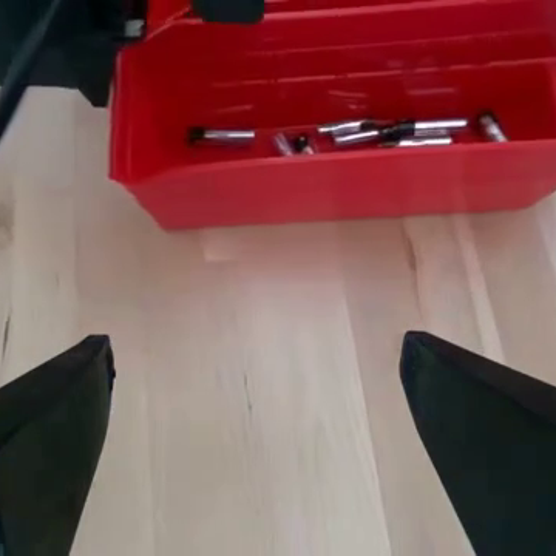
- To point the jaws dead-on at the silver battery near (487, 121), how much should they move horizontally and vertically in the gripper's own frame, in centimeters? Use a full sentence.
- The sideways and vertical offset from the gripper's axis to the silver battery near (487, 121) is 18.8 centimeters right and 3.4 centimeters up.
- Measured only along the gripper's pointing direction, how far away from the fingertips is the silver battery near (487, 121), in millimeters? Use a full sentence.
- Along the gripper's pointing direction, the silver battery near (487, 121) lies ahead of the fingertips by 283 millimeters.
